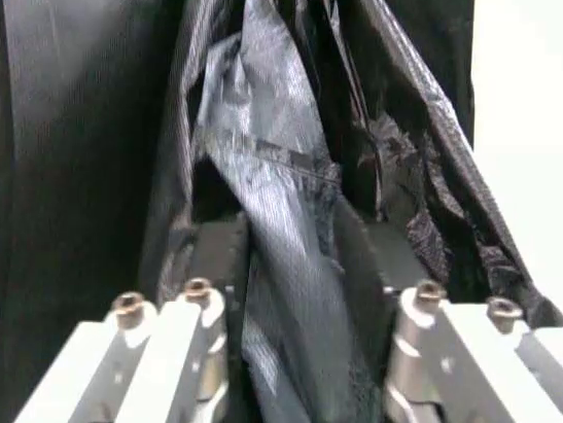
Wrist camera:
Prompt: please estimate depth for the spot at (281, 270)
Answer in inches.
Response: Depth: 4.2 in.

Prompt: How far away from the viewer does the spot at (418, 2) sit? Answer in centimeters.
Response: About 21.8 cm from the camera.

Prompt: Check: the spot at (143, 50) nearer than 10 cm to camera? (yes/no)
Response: No.

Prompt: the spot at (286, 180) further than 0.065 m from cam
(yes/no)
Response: Yes.

